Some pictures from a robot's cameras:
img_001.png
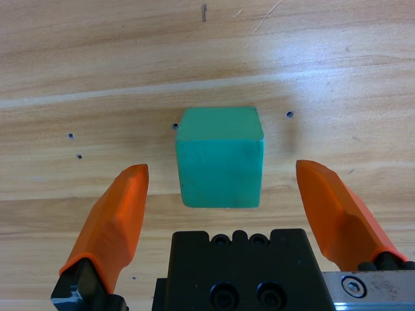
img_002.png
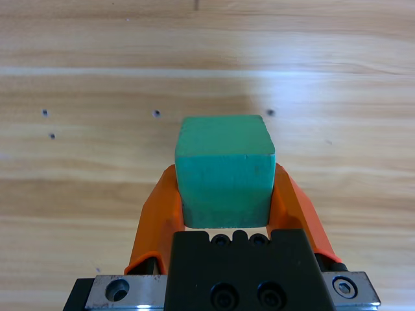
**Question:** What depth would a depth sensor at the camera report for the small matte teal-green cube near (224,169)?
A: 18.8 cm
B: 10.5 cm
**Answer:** B

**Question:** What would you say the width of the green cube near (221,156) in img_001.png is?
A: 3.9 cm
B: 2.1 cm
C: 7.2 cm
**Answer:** A

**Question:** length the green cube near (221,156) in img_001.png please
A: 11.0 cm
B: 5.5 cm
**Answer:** B

